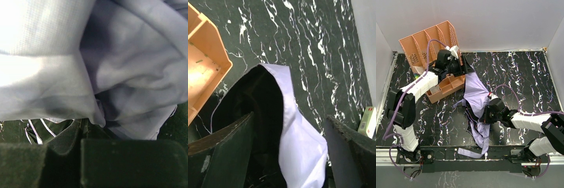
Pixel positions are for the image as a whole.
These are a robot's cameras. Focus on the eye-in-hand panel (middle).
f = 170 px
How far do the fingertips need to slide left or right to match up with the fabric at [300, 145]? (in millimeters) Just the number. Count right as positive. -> 13
